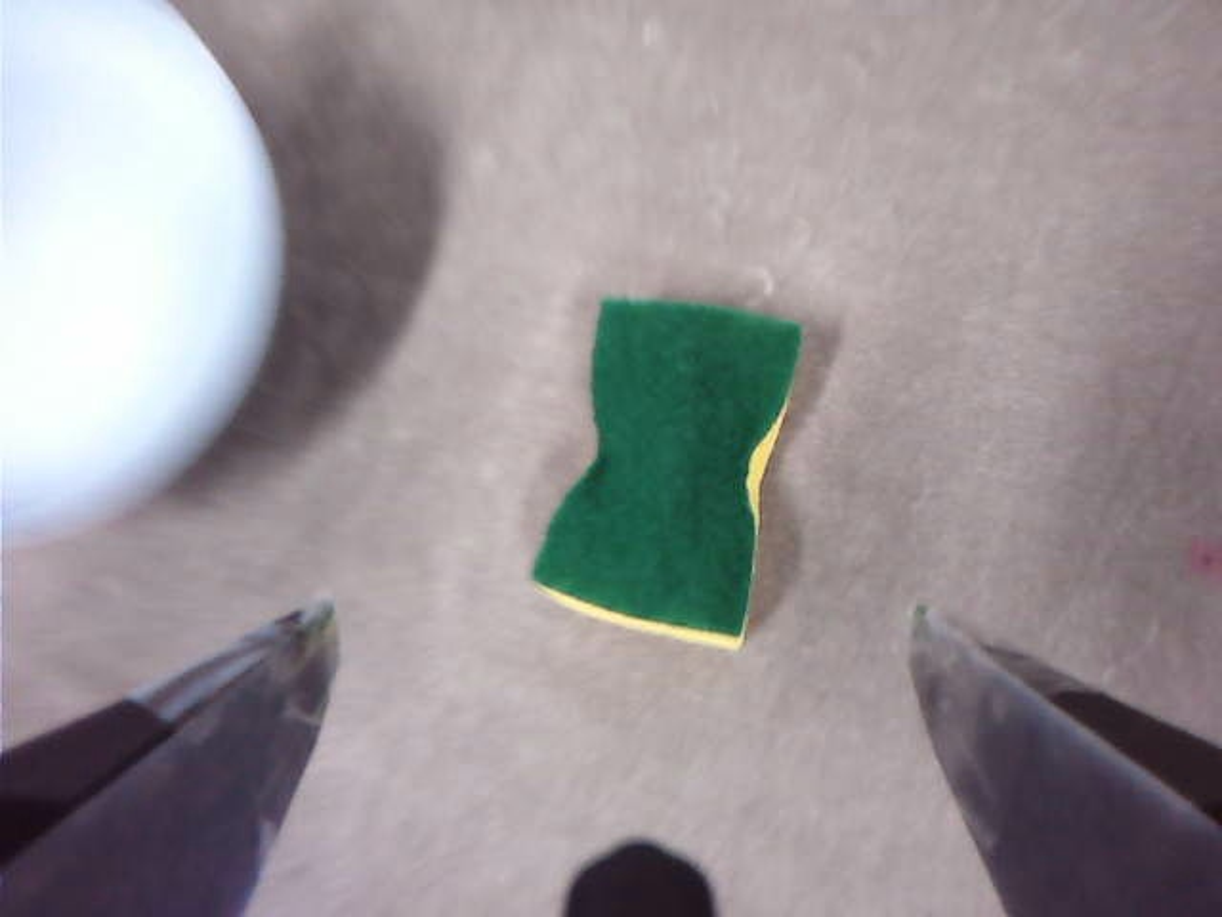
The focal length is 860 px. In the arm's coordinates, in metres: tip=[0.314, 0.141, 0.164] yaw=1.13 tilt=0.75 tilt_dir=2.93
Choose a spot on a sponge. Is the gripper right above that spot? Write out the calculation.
Sponge: pixel (669, 465)
Spot straight below the gripper: (716, 702)
Error right in the picture ≈ -0.009 m
Error up in the picture ≈ 0.066 m
Picture right, in the arm's axes = (cos(yaw), sin(yaw)) = (cos(1.13), sin(1.13)) = (0.427, 0.904)
Picture up, in the arm's axes = (-sin(yaw), cos(yaw)) = (-0.904, 0.427)
Move = error right * picture right + error up * picture up = -0.009 * (0.427, 0.904) + 0.066 * (-0.904, 0.427) = (-0.064, 0.020) m
Goal = tip + move = (0.314, 0.141) + (-0.064, 0.020) = (0.250, 0.161) m
Length of the move = sqrt((-0.064)^2 + 0.020^2) = 0.067 m
Lined up (within 0.02 m)? 0.067 >= 0.02, so no
